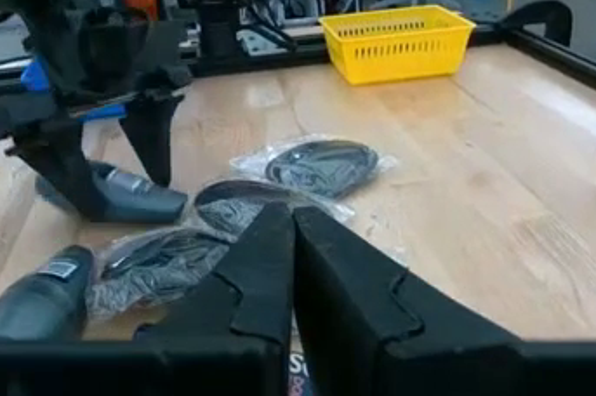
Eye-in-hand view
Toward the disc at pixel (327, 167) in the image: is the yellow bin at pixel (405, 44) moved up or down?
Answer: Down.
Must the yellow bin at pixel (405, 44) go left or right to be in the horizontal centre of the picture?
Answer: Left.
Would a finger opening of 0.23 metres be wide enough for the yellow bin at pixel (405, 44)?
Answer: Yep.
